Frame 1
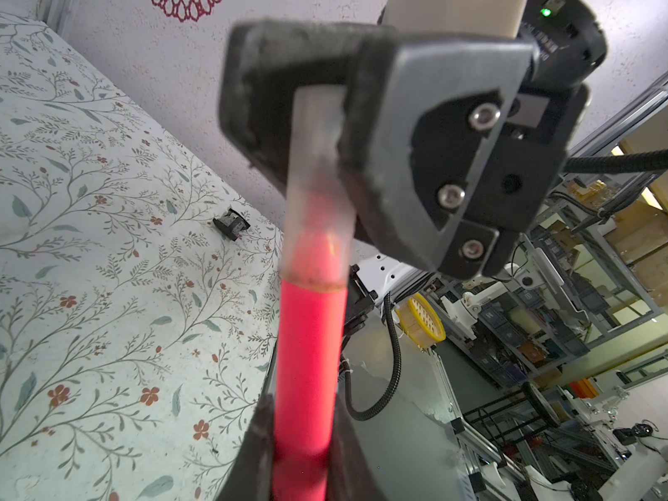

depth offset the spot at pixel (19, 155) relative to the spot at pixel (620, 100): -30 cm
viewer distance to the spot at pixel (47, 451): 19 cm
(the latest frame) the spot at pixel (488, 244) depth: 10 cm
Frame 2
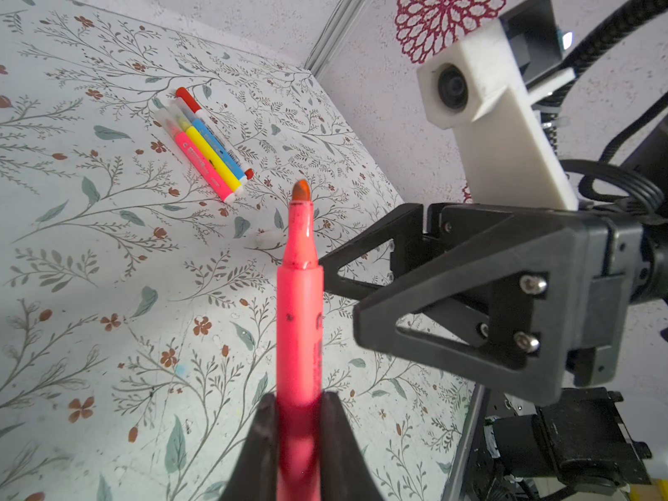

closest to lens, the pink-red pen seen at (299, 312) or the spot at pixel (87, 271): the pink-red pen seen at (299, 312)
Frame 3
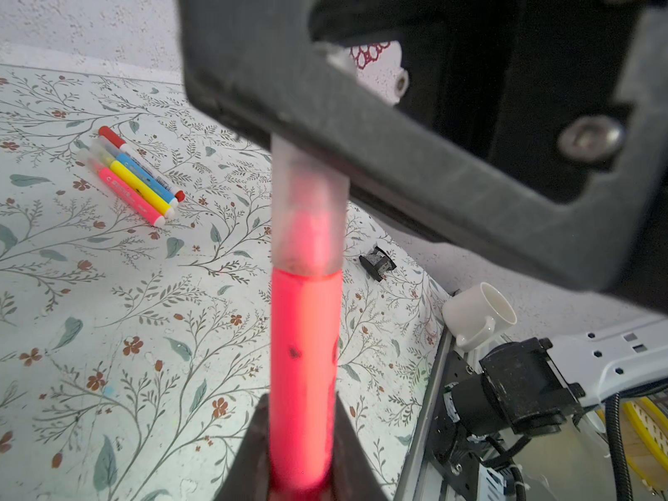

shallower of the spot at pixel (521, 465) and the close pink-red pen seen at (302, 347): the close pink-red pen seen at (302, 347)
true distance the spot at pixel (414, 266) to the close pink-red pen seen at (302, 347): 61 cm
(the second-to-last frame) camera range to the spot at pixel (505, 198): 15 cm
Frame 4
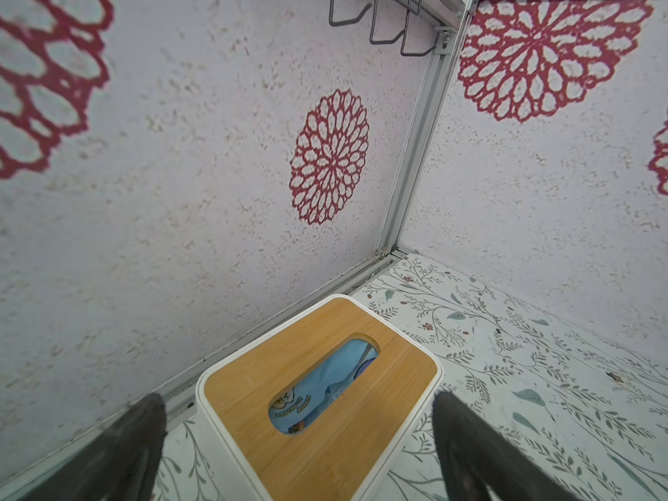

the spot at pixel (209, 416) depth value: 17 cm
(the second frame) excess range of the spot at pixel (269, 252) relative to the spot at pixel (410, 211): 15 cm
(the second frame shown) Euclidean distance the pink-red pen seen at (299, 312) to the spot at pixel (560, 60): 15 cm
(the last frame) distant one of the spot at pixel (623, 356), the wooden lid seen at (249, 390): the spot at pixel (623, 356)
